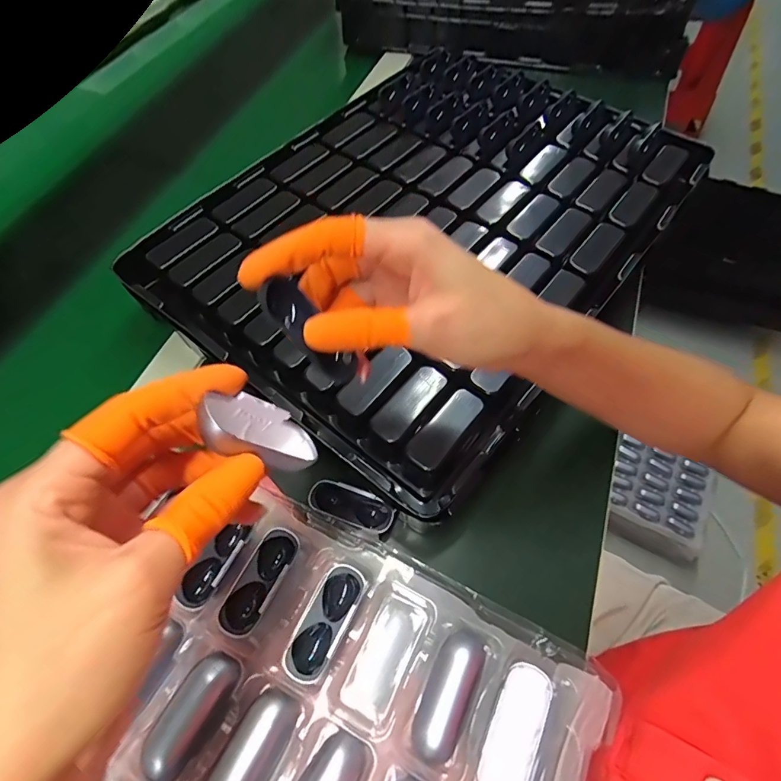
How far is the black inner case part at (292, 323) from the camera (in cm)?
21.3
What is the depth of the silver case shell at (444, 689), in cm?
24.3
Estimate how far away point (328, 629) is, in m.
0.249
